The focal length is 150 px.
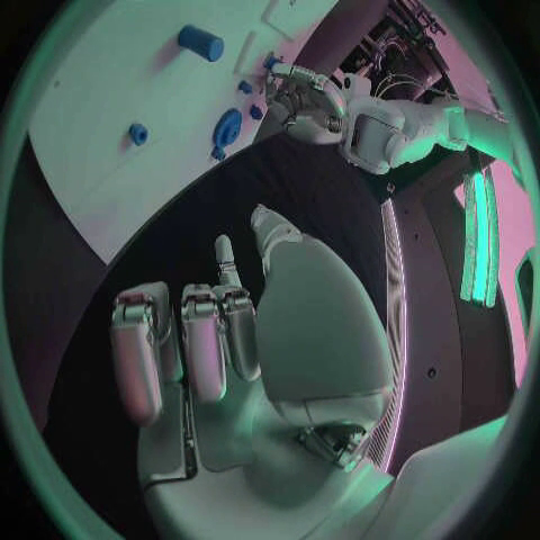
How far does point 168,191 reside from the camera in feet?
0.64

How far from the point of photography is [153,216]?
198 millimetres

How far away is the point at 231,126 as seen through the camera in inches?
7.87

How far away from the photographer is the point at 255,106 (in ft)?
0.75

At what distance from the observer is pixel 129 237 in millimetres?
168

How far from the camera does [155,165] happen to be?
13.8 cm

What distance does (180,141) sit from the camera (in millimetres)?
149

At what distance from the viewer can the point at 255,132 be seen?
1.076 feet

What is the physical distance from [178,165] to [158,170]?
0.130 feet

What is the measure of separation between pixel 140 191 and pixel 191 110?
0.325 feet

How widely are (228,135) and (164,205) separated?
0.14 m

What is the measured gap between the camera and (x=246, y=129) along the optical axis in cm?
28.1

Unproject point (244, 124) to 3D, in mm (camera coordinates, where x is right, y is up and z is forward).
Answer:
(-42, 239, 255)

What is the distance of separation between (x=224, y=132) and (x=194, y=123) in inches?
2.60

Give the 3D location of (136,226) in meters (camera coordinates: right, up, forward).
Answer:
(-0.187, 0.051, 0.171)

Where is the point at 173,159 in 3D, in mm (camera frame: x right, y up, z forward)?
(-122, 119, 161)
